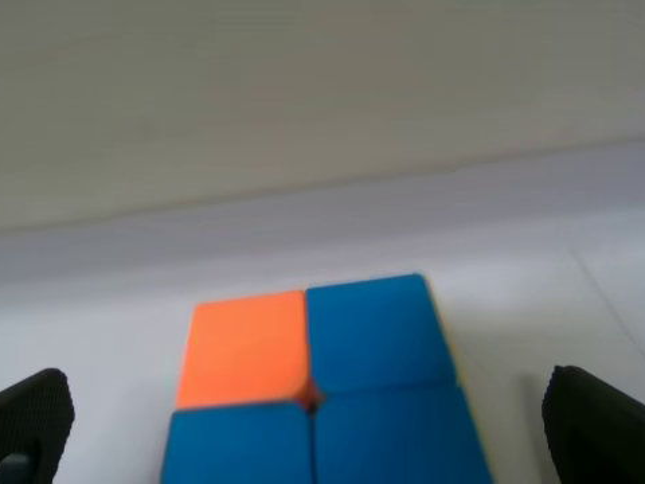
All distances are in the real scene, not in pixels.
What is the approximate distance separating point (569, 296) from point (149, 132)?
0.602 ft

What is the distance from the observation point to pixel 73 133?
7.70 inches

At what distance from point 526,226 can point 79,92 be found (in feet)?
0.649

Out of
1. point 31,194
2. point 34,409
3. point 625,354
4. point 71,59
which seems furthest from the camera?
point 31,194

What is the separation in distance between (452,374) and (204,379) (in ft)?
0.155

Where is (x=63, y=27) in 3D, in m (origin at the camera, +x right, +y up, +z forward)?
(-0.104, 0.086, 0.167)

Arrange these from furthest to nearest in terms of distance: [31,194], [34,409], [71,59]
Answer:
1. [31,194]
2. [71,59]
3. [34,409]

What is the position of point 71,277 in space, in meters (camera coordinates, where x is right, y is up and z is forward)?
(-0.116, -0.017, 0.194)

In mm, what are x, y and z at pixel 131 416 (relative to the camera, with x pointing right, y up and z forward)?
(-63, -57, 138)

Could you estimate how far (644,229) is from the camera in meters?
0.178

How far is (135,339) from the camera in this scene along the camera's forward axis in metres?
0.162

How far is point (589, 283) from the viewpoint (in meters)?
0.161

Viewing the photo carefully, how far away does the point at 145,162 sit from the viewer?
8.23 inches

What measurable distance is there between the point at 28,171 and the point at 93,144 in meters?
0.038

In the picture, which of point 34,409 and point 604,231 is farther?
point 604,231

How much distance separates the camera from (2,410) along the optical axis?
70mm

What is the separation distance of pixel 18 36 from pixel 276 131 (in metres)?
0.113

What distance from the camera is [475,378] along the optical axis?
0.138m

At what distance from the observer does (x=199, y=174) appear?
0.217 m

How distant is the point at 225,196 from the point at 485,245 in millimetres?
127

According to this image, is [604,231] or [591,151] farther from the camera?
[591,151]

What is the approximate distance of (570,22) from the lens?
190 mm

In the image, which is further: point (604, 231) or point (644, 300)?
point (604, 231)
